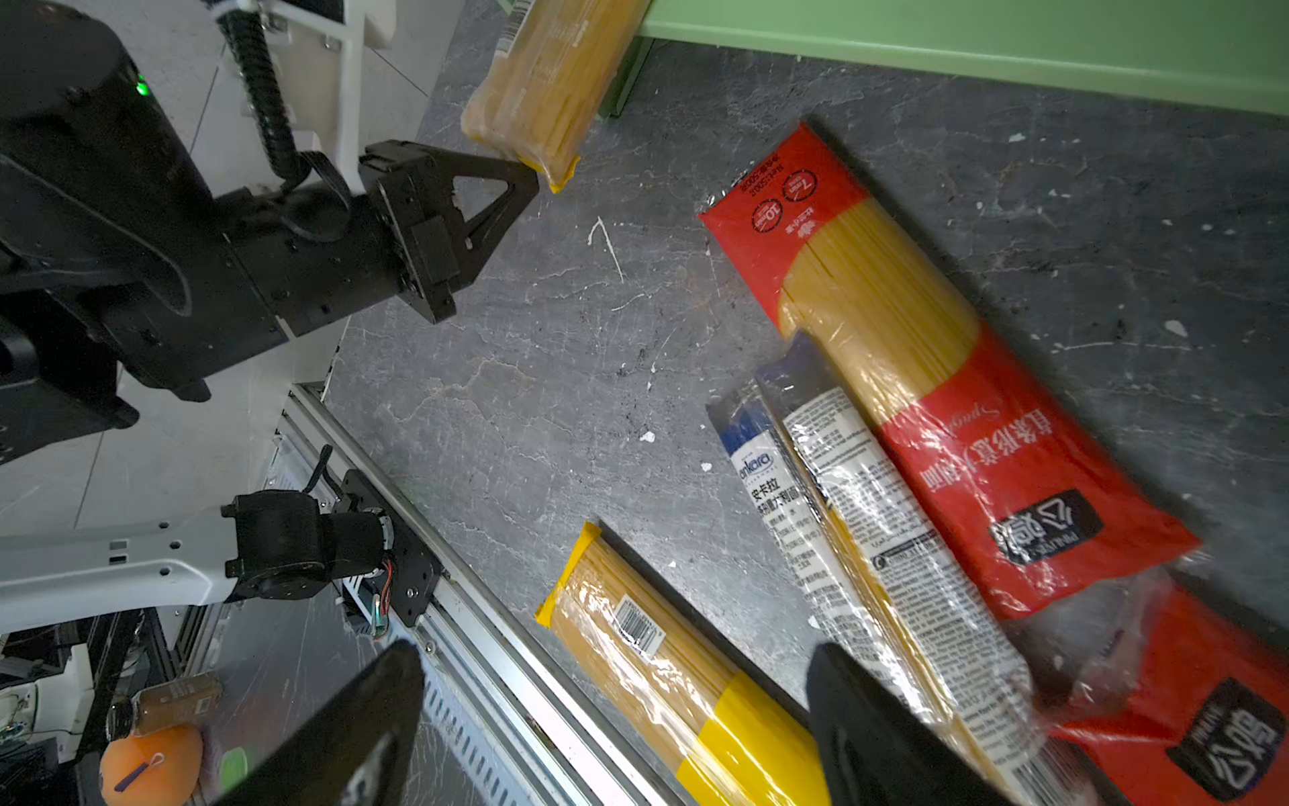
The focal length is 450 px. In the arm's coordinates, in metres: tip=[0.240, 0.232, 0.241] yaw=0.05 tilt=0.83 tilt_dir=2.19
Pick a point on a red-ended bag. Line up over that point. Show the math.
Red-ended bag: at (908, 363)
Going straight down, the gripper lands at: (788, 557)
Error right in the picture ≈ 0.072 m
Error up in the picture ≈ 0.100 m
Picture right, in the arm's axes = (cos(yaw), sin(yaw)) = (cos(0.05), sin(0.05)) = (0.999, 0.050)
Picture up, in the arm's axes = (-sin(yaw), cos(yaw)) = (-0.050, 0.999)
Move = error right · picture right + error up · picture up = 0.072 · (0.999, 0.050) + 0.100 · (-0.050, 0.999) = (0.067, 0.104) m
Goal = tip + move = (0.240, 0.232) + (0.067, 0.104) = (0.307, 0.336) m
Length of the move = √(0.067² + 0.104²) = 0.124 m
Already lined up (within 0.02 m)? 0.124 ≥ 0.02, so no
